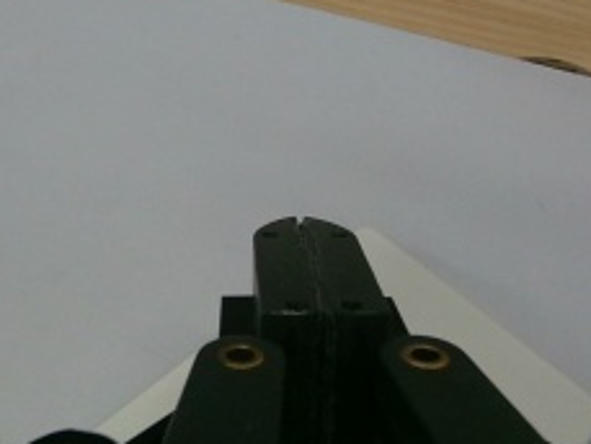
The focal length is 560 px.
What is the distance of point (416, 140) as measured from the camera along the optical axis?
0.196 m

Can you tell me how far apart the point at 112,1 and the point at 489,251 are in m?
0.204

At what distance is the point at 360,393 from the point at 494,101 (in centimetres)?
15.8

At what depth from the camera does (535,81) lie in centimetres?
21.4

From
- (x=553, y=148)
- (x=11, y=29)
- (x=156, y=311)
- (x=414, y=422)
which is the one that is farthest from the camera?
(x=11, y=29)

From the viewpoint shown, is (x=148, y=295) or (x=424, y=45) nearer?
(x=148, y=295)

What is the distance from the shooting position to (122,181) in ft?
0.611

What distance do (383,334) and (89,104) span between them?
174 mm

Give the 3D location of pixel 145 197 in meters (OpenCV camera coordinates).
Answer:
(-0.049, -0.008, 0.182)

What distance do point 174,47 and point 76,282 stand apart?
0.388 ft

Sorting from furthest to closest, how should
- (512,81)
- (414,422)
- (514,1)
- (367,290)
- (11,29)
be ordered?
(514,1) > (11,29) > (512,81) > (367,290) > (414,422)

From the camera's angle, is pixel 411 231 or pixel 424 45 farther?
pixel 424 45

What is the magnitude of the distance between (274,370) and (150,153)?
14.2 cm

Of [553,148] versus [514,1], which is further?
[514,1]

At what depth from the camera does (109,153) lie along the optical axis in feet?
0.639

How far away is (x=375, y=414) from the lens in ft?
0.255

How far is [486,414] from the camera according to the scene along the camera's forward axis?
0.062m

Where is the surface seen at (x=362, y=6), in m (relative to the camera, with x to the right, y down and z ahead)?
(0.033, -0.109, 0.287)

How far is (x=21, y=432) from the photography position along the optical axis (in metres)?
0.133

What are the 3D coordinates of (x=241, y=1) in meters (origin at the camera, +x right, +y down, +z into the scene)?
(-0.025, -0.101, 0.256)

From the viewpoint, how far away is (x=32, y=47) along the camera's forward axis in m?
0.238

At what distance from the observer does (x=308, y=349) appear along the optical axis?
78mm

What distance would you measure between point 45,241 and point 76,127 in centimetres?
5.3
